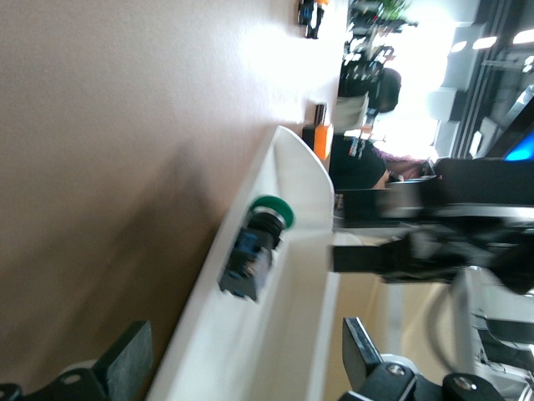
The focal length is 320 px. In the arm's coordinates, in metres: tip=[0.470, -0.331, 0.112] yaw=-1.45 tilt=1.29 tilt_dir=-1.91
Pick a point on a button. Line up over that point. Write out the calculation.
Button: pixel (254, 250)
Going straight down, the gripper lands at: (60, 277)
Error right in the picture ≈ 0.091 m
Error up in the picture ≈ -0.027 m (as if seen from straight overhead; perspective puts the point's pixel above the landing spot)
Picture right, in the arm's axes = (cos(yaw), sin(yaw)) = (cos(-1.45), sin(-1.45)) = (0.121, -0.993)
Picture up, in the arm's axes = (-sin(yaw), cos(yaw)) = (0.993, 0.121)
Move = error right × picture right + error up × picture up = 0.091 × (0.121, -0.993) + (-0.027) × (0.993, 0.121) = (-0.016, -0.094) m
Goal = tip + move = (0.470, -0.331) + (-0.016, -0.094) = (0.454, -0.425) m
Distance to move = √((-0.016)² + (-0.094)²) = 0.095 m
Lined up to begin with (within 0.02 m)? 0.095 ≥ 0.02, so no
